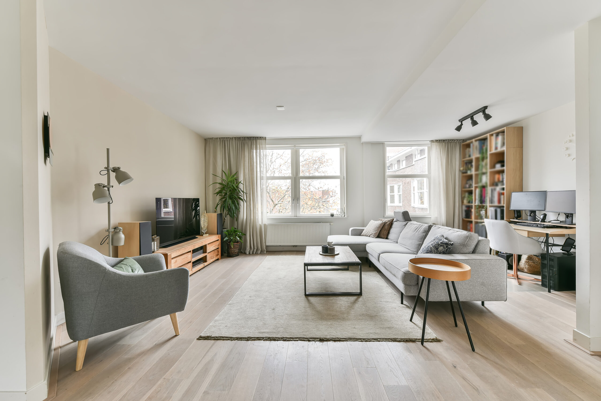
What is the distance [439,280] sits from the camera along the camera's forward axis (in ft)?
8.86

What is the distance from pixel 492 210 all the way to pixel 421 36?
158 inches

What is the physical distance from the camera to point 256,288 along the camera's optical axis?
358 centimetres

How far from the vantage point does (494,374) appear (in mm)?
1787

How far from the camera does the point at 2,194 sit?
1.53 meters

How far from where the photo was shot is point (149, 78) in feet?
10.2

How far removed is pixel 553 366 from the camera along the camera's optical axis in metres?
1.86

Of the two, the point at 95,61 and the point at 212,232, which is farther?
the point at 212,232

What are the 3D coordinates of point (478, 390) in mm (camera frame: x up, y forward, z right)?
(-1085, 1637, 1014)

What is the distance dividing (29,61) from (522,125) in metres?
6.08

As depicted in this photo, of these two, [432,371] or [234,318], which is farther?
[234,318]

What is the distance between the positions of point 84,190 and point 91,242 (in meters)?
0.53

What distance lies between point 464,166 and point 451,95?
316 centimetres

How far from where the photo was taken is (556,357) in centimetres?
196

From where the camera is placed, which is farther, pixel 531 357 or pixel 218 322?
pixel 218 322

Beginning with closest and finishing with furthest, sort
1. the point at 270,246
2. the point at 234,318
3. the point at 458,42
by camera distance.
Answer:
the point at 458,42, the point at 234,318, the point at 270,246

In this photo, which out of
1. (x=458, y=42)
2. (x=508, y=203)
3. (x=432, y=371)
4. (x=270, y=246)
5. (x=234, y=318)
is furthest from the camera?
(x=270, y=246)

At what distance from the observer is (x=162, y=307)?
2170 millimetres

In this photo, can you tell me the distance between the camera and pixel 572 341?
214 centimetres

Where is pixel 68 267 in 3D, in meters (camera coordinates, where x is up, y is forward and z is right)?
(-0.43, 1.85, -1.49)

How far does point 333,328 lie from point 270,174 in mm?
4383

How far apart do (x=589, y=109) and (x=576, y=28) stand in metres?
0.62

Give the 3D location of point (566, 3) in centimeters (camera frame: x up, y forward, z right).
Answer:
(124, 180, 167)
